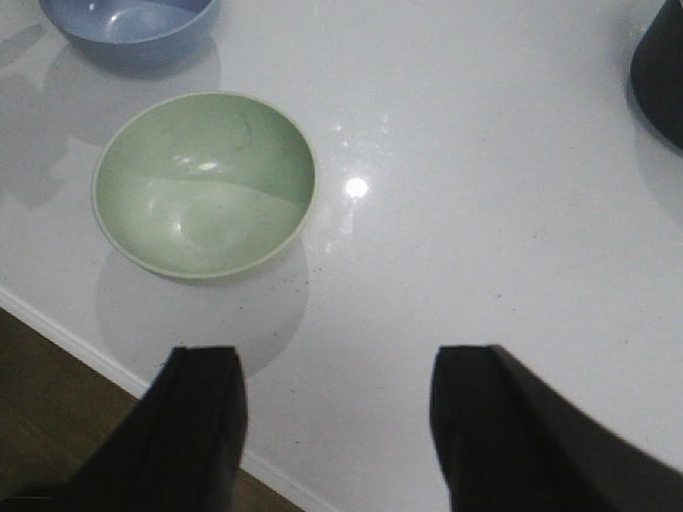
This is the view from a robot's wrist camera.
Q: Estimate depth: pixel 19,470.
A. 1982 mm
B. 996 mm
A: B.
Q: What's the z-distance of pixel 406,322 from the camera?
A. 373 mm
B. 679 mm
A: A.
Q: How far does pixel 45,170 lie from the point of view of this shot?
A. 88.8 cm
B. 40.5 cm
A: B.
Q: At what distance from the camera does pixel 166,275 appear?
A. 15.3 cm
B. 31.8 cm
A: B.
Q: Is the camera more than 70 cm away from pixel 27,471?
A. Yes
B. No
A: A.
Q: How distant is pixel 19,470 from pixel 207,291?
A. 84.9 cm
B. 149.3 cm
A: A.
